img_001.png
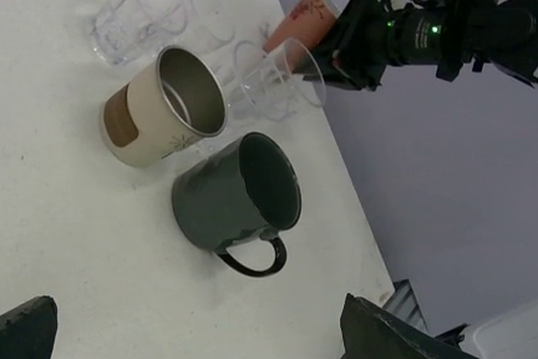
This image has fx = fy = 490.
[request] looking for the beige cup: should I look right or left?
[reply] Left
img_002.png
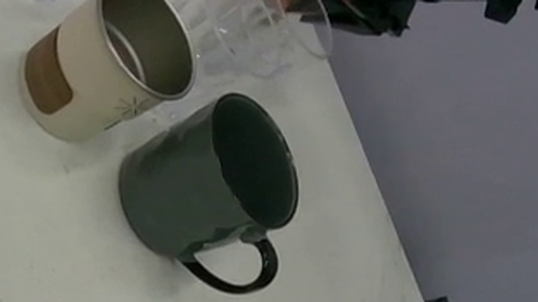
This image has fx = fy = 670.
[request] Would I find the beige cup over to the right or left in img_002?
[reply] Left
